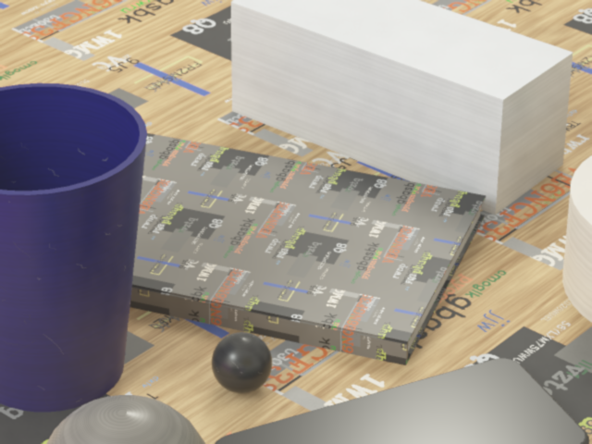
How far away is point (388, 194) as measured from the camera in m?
0.988

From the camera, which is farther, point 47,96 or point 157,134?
point 157,134

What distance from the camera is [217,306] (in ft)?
2.984

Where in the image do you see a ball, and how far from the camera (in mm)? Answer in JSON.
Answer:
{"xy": [241, 363], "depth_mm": 856}

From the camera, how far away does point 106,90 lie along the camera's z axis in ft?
3.614

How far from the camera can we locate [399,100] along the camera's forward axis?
1.004 meters

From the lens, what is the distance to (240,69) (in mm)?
1066

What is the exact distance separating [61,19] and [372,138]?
0.237 m

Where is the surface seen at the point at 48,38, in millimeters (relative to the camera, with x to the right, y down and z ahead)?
(-139, -103, 1153)

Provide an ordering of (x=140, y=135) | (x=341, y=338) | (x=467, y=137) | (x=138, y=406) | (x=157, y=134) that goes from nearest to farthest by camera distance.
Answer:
(x=138, y=406), (x=140, y=135), (x=341, y=338), (x=467, y=137), (x=157, y=134)

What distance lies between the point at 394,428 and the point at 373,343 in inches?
2.38

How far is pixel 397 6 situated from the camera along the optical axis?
1.046 metres

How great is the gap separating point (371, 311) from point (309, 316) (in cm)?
2.8

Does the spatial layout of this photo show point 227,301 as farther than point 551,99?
No

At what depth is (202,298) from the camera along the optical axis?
91.2cm

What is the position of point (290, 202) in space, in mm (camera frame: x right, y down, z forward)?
(-2, -9, 982)

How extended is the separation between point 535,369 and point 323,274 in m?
0.107

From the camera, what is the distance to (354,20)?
103.2 cm
